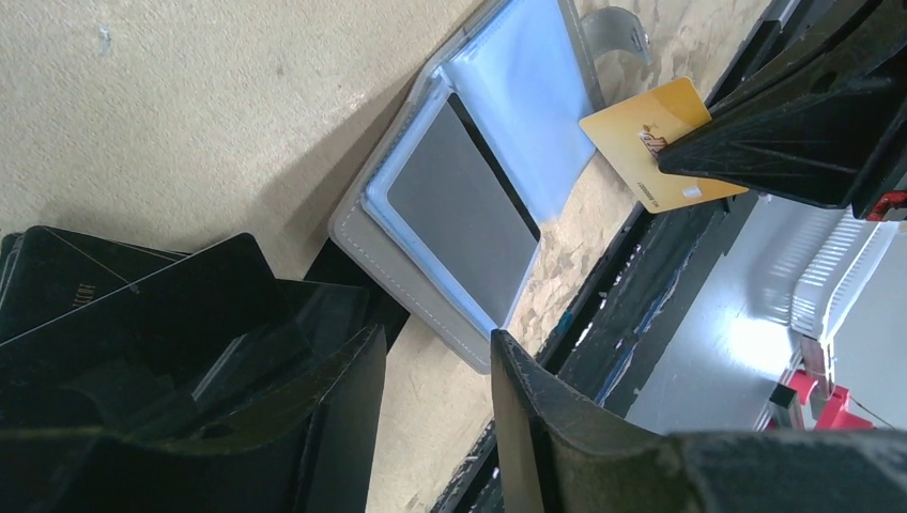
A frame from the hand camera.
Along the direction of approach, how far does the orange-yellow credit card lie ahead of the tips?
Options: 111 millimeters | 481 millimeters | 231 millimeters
111 millimeters
